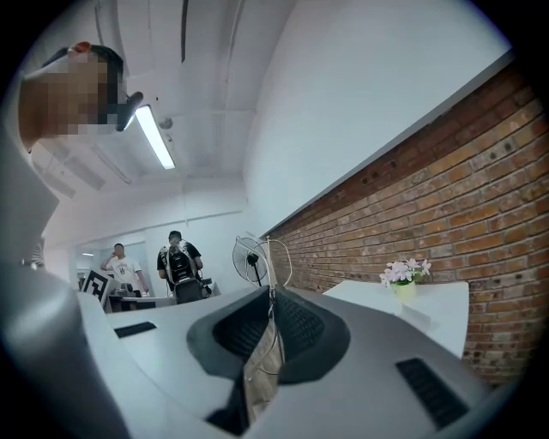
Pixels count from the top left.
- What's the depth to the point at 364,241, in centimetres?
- around 71.1 centimetres
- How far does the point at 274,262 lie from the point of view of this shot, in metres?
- around 2.393 metres
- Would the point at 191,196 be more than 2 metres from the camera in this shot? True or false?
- true
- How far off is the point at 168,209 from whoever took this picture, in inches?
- around 91.3 inches
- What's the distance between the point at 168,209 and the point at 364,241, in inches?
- around 128.7 inches
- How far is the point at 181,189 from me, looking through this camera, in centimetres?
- around 249.8 centimetres
